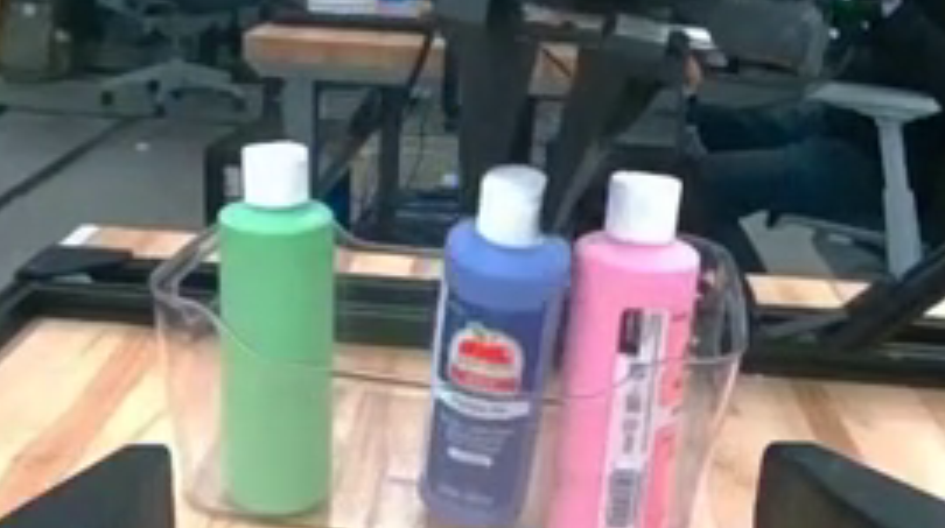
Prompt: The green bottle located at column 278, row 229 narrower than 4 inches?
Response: Yes.

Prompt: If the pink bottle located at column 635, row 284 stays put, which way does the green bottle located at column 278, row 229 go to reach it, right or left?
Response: right

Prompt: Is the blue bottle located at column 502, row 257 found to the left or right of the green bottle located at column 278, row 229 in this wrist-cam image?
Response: right

